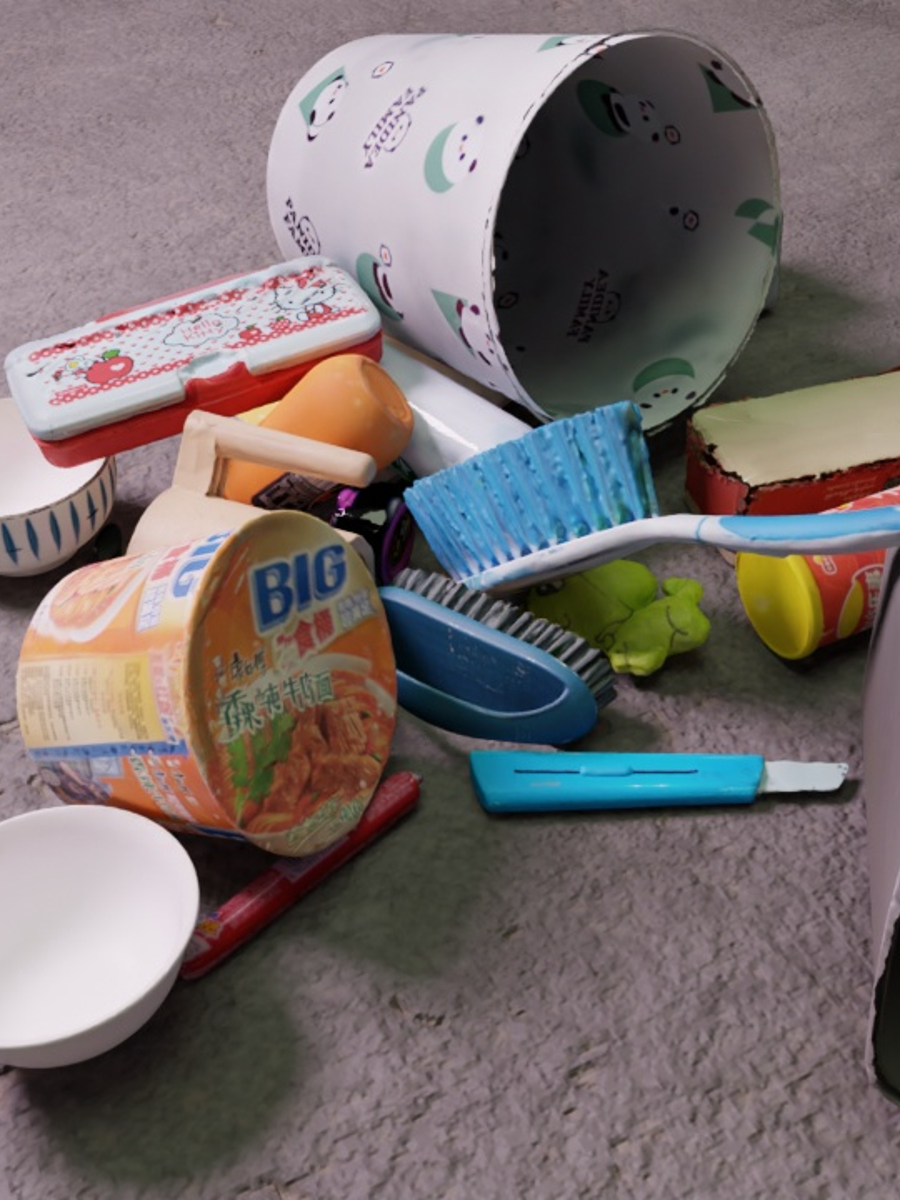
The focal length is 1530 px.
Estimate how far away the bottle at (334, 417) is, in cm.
85.4
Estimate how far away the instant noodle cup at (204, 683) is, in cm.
68.9
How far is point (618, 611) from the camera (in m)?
0.81
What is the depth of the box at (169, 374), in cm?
85.2
